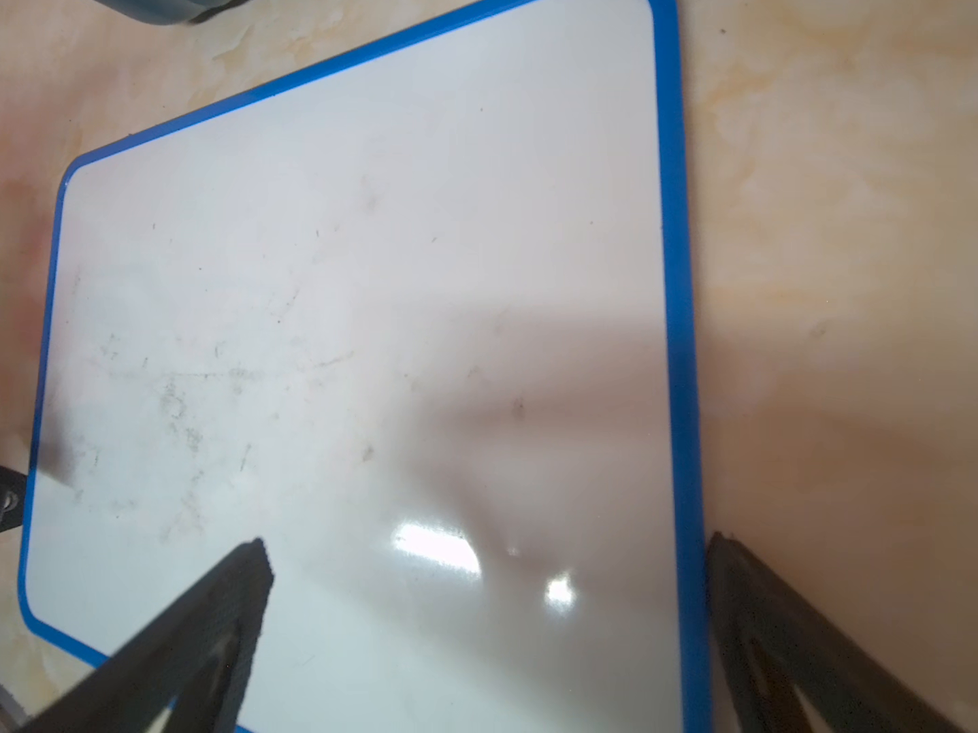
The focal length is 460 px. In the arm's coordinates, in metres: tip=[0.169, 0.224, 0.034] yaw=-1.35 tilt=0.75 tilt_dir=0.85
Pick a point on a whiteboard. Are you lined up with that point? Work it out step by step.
Whiteboard: at (371, 343)
Going straight down, the gripper lands at: (529, 538)
Offset right in the image ≈ -0.053 m
Offset up in the image ≈ 0.049 m
Image right, in the arm's axes = (cos(yaw), sin(yaw)) = (cos(-1.35), sin(-1.35)) = (0.219, -0.976)
Image up, in the arm's axes = (-sin(yaw), cos(yaw)) = (0.976, 0.219)
Move = offset right × image right + offset up × image up = -0.053 × (0.219, -0.976) + 0.049 × (0.976, 0.219) = (0.036, 0.062) m
New position = tip + move = (0.169, 0.224) + (0.036, 0.062) = (0.205, 0.286) m
Length of the move = √(0.036² + 0.062²) = 0.072 m
Lined up (within 0.02 m)? 0.072 ≥ 0.02, so no
